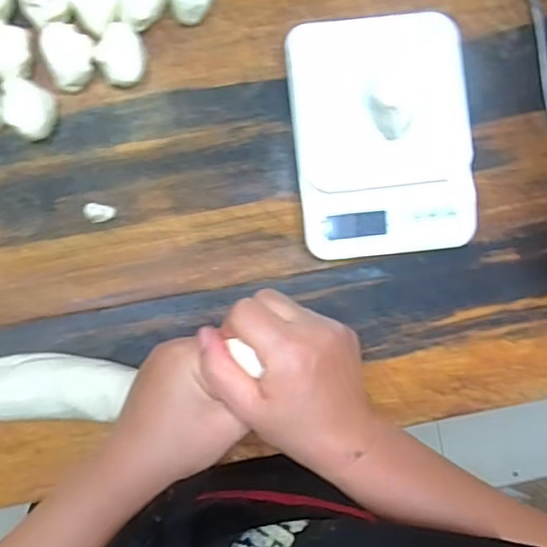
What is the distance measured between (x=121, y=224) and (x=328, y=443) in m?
0.277

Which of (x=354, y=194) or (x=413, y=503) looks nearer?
(x=413, y=503)

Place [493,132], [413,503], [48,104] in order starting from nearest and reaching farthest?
[413,503] → [48,104] → [493,132]

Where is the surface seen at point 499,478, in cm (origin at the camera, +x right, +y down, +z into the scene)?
(53.9, 48.8, 142.3)

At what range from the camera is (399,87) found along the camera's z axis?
48.8 centimetres

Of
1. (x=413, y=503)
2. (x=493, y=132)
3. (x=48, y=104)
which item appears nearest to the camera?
(x=413, y=503)

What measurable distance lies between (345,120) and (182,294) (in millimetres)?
207

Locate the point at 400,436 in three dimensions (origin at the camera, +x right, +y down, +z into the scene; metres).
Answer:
(0.077, 0.099, 0.358)

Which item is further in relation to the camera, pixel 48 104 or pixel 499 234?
pixel 499 234

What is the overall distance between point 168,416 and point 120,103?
0.971ft

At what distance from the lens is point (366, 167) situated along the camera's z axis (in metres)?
0.497

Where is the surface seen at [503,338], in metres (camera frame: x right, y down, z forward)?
(0.209, 0.059, 0.540)

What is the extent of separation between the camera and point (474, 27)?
1.733ft

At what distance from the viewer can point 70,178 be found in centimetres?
50.6

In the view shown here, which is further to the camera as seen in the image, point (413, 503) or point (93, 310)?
point (93, 310)

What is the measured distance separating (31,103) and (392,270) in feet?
1.128

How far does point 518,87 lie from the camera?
1.755 ft

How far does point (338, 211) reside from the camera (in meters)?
0.498

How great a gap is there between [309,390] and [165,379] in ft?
0.291

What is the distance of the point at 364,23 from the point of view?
0.489 metres

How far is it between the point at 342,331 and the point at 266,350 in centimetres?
5.9

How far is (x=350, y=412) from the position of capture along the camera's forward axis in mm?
344

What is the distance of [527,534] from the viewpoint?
1.095 feet
